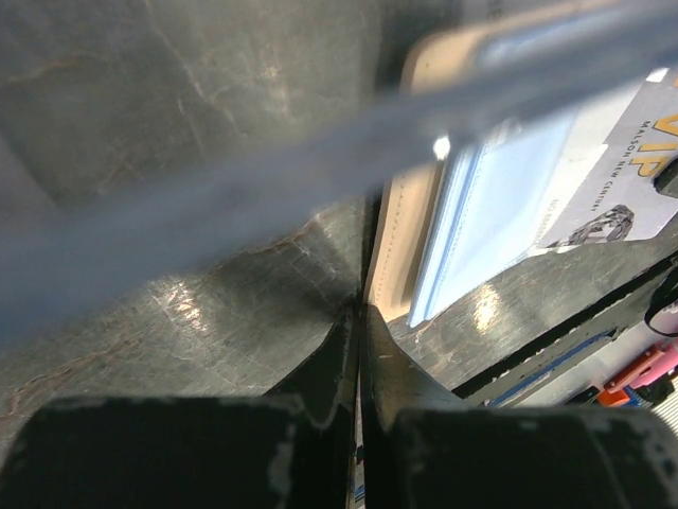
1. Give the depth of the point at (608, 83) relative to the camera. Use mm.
~109 millimetres
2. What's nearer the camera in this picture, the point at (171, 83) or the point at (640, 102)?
the point at (171, 83)
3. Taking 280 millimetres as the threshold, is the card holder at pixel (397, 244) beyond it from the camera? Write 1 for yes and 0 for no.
0
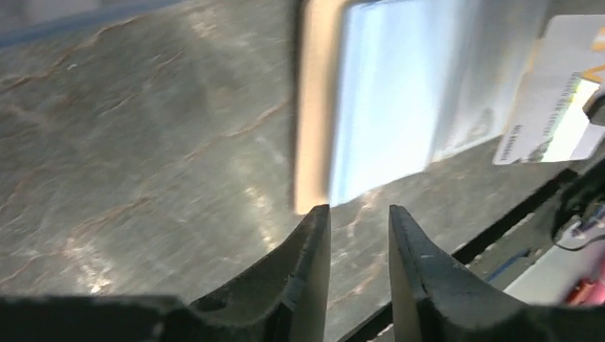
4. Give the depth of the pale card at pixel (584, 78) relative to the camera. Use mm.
~188 millimetres
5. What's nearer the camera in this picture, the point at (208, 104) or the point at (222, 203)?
the point at (208, 104)
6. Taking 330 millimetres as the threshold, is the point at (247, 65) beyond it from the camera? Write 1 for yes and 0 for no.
0
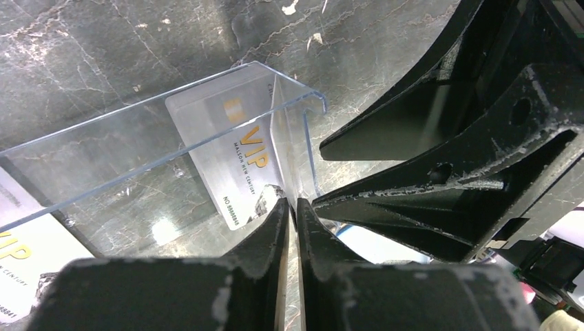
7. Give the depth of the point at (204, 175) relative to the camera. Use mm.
~162 millimetres
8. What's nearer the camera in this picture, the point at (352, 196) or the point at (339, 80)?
the point at (352, 196)
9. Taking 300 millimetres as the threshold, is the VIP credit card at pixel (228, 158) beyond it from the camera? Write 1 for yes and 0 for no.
0
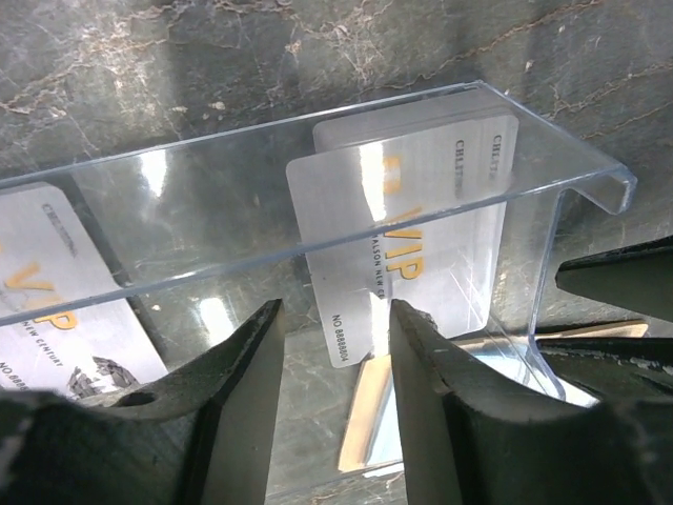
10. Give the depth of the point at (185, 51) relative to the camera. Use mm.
~118 millimetres
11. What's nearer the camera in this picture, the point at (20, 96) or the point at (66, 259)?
the point at (20, 96)
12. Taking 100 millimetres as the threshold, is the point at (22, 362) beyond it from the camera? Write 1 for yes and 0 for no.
1
